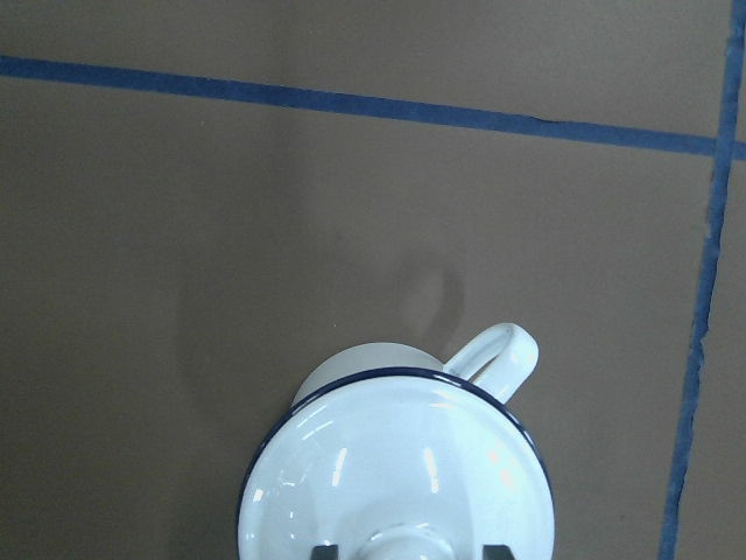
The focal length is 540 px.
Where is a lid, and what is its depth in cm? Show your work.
Pixel: (394, 460)
Opposite edges: (253, 463), (541, 463)
Apparent size = 541 - 253 = 288 px
Physical size ≈ 9.8 cm
Depth = focal length × physical size / apparent size = 540 × 9.8 / 288 = 18.4 cm
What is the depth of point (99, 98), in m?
0.269
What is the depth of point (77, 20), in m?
0.266
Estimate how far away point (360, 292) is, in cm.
28.0
